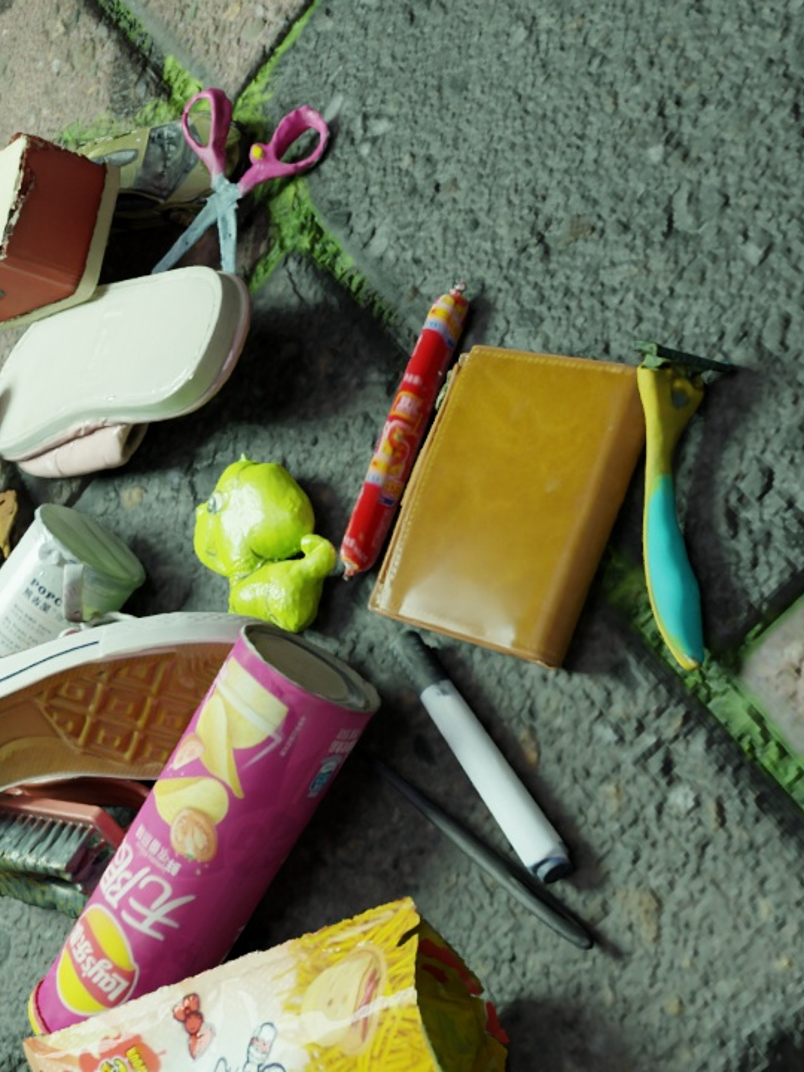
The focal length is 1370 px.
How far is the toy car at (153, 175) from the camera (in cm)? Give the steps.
Edges: (79, 150), (207, 106)
True size across the view ≈ 8.5 cm
Size in pixels = √((207 - 79)² + (150 - 106)²) = 135 px
Distance from the camera = focal length · true size / size in pixels = 1370 · 8.5 / 135 = 86.3 cm
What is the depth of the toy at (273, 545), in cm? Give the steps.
Edges: (220, 474), (311, 624)
True size across the view ≈ 8.9 cm
Size in pixels = √((311 - 220)² + (624 - 474)²) = 175 px
Distance from the camera = focal length · true size / size in pixels = 1370 · 8.9 / 175 = 69.7 cm
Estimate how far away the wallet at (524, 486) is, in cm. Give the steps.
Edges: (565, 355), (469, 643)
True size across the view ≈ 13.3 cm
Size in pixels = √((565 - 469)² + (643 - 355)²) = 304 px
Distance from the camera = focal length · true size / size in pixels = 1370 · 13.3 / 304 = 59.9 cm
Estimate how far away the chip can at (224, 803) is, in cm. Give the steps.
Edges: (295, 634), (56, 1031)
True size across the view ≈ 20.9 cm
Size in pixels = √((295 - 56)² + (1031 - 634)²) = 463 px
Distance from the camera = focal length · true size / size in pixels = 1370 · 20.9 / 463 = 61.8 cm
